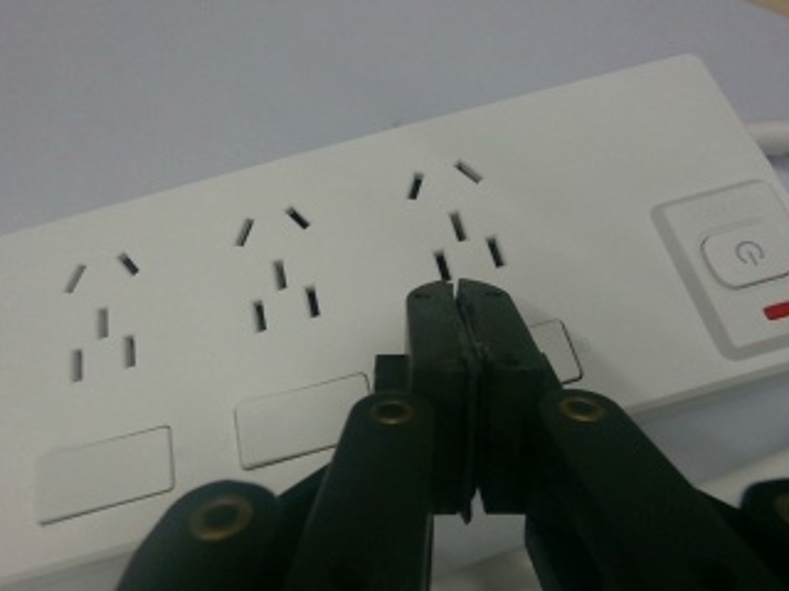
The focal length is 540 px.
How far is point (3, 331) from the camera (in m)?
0.13
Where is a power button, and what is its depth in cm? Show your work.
Location: (750, 257)
Endpoints: (710, 267), (788, 242)
Apparent size = √((788 − 710)² + (267 − 242)²) = 82 px
Real size ≈ 1.8 cm
Depth = focal length × real size ÷ apparent size = 540 × 1.8 ÷ 82 = 11.9 cm
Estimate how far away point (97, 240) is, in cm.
13.8
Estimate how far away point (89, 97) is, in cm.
19.4
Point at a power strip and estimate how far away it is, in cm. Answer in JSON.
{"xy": [154, 336], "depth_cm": 12.5}
